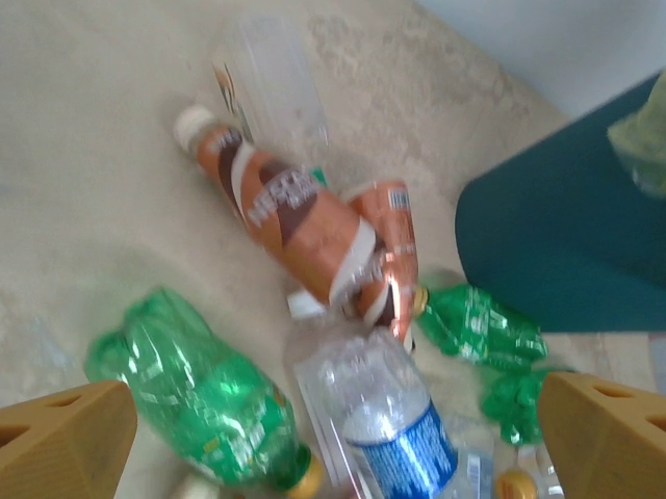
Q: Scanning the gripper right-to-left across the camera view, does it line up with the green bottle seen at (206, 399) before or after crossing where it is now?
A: after
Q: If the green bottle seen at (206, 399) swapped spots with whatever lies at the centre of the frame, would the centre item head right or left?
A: left
